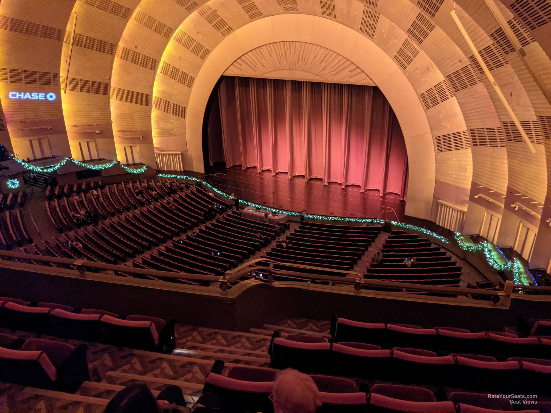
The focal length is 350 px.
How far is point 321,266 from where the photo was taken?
30.2 ft

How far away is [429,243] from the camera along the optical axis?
11336 millimetres

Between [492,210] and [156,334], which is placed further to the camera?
[492,210]

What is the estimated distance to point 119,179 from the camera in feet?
62.0

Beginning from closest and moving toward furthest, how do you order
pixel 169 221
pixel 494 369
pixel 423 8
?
pixel 494 369 → pixel 423 8 → pixel 169 221

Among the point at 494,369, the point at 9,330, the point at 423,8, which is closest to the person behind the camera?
the point at 494,369

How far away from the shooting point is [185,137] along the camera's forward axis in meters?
20.2

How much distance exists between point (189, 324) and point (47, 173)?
1664cm

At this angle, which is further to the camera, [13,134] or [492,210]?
[13,134]

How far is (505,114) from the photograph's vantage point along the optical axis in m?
9.75

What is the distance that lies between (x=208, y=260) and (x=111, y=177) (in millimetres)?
11897

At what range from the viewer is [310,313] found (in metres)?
4.42

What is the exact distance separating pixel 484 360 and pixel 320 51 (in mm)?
14595

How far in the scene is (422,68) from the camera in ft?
41.0

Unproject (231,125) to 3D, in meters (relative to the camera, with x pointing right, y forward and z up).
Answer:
(-2.76, 22.11, 5.08)

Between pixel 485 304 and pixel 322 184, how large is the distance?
601 inches

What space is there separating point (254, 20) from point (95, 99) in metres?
8.87

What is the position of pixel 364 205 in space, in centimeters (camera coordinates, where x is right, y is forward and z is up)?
(411, 1619, 5)

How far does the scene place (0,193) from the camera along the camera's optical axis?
47.5 ft

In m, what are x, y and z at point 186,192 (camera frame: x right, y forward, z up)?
(-4.08, 16.25, 0.64)

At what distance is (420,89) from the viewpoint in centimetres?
1309

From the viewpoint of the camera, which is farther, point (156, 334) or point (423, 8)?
point (423, 8)

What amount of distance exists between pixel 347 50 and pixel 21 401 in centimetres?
1499
